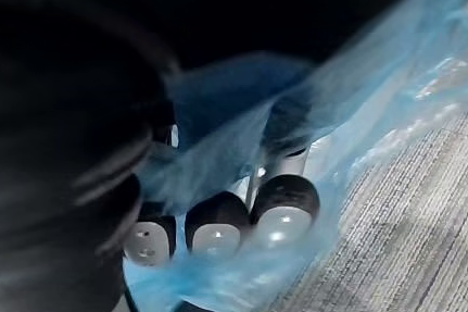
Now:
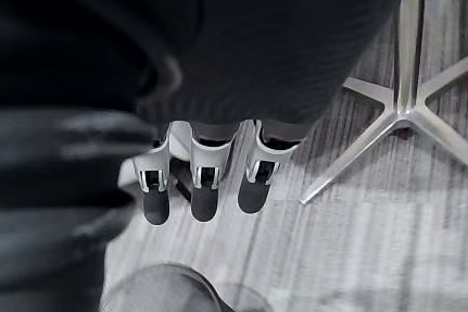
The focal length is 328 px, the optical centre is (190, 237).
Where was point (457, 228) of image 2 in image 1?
out of view
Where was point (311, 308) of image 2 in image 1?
[332, 250]
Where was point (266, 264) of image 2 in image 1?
hidden
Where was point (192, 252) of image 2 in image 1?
hidden
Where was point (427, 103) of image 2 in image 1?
out of view
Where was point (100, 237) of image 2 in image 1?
on the gripper
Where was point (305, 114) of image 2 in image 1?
on the gripper
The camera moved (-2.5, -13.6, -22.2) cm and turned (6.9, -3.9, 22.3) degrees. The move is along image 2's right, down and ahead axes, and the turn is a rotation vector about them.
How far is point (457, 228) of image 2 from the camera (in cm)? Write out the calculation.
Same point in image 1: out of view, so can't triangulate
Depth by eye ≈ 52.7 cm
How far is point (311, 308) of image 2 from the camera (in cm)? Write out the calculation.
Same point in image 1: (332, 250)
Lens distortion: small
Corrected for the turn = (332, 250) rotated by (-6.9, 3.9, -22.3) degrees = (361, 228)
Shift in y = 228 − 308 = -80 px
Pixels from centre = 228 − 237 = -9 px
Depth = (focal length × move down − pixels from centre × move ahead) ÷ shift = (328 × (-13.6) − (-9) × (-22.2)) ÷ (-80) = (-4460.8 − 199.8) ÷ (-80) = -4660.6 ÷ (-80) = 58.3 cm
